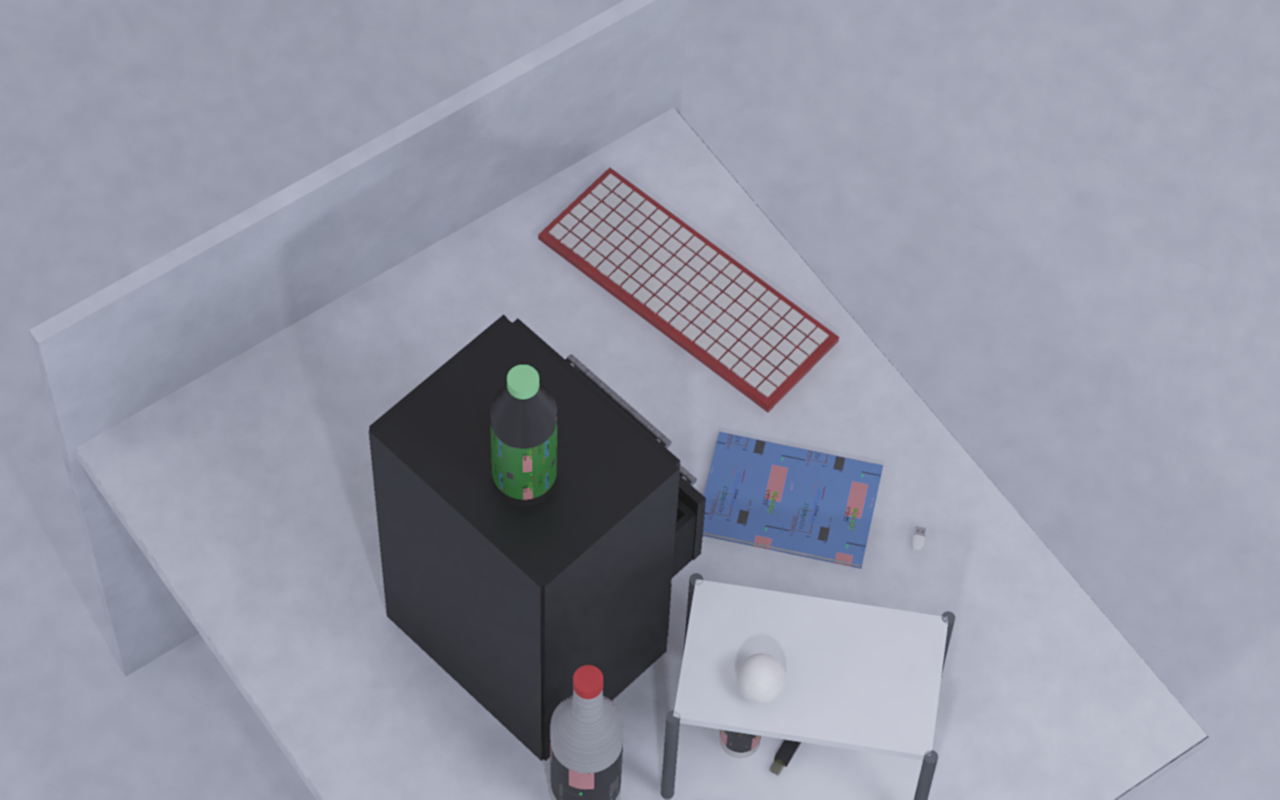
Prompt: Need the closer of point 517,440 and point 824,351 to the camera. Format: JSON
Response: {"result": "point 517,440"}

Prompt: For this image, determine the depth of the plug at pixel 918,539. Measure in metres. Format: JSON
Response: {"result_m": 3.77}

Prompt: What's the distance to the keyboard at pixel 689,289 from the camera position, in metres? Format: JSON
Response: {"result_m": 3.92}

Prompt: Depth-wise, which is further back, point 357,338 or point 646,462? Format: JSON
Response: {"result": "point 357,338"}

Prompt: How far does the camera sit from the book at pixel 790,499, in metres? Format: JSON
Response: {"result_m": 3.79}

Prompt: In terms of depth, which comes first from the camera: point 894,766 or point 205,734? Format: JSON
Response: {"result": "point 894,766"}

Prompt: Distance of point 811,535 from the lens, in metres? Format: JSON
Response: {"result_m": 3.77}

